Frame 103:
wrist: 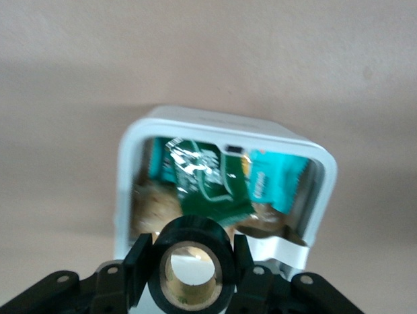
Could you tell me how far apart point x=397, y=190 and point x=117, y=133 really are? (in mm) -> 347 mm
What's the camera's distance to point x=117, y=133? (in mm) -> 284 mm
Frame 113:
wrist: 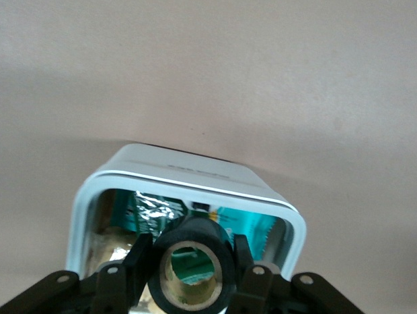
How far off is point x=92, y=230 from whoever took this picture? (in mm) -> 163 mm
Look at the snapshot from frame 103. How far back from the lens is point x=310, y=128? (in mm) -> 294 mm
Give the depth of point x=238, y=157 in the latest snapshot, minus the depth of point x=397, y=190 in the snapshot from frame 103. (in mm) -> -44 mm
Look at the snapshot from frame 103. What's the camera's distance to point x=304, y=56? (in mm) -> 269 mm
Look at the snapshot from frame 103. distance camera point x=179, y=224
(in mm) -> 145 mm
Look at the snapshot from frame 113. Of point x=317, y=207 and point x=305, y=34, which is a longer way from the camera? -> point x=317, y=207
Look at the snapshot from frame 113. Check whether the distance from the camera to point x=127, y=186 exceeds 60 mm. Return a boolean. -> true
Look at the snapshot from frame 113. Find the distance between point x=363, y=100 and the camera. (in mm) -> 283 mm
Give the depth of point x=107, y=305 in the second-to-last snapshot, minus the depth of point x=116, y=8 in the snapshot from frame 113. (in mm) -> -148 mm
